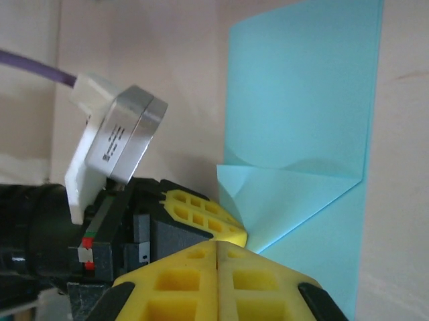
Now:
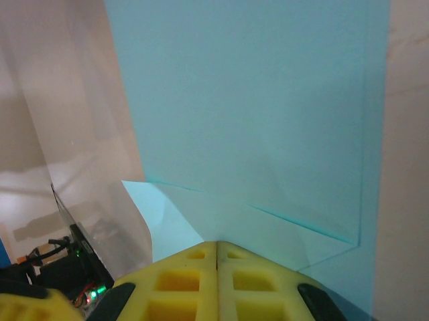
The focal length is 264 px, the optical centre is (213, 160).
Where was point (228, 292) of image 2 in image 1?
on the gripper
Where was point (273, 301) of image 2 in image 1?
on the gripper
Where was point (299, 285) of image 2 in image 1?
on the gripper
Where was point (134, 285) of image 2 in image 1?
on the gripper
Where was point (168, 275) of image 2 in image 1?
on the gripper
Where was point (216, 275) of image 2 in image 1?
on the gripper
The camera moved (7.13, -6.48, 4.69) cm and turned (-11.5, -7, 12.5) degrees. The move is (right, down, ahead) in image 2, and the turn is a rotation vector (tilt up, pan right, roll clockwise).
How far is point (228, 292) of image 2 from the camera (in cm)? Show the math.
Match in image 1: it moves with the camera, so can't triangulate
Depth by eye ≈ 6.0 cm
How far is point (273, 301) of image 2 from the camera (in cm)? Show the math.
Match in image 1: it moves with the camera, so can't triangulate
Depth by eye ≈ 5.9 cm
